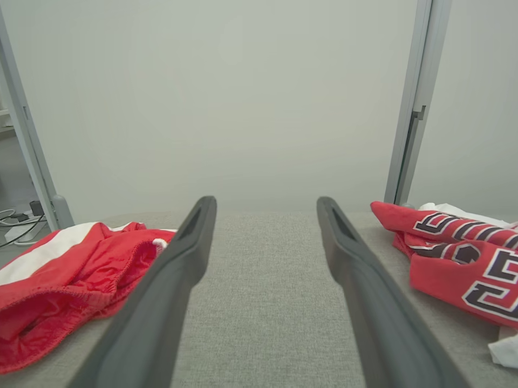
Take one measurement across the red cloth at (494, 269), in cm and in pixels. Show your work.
Real size ~ 7.6 cm
Edge pixels: (487, 320), (500, 227)
Size in pixels = sqrt((500 - 487)**2 + (320 - 227)**2) = 94 px
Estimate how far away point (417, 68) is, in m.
0.59
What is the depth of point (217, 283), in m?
0.28
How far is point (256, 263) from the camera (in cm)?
31.3
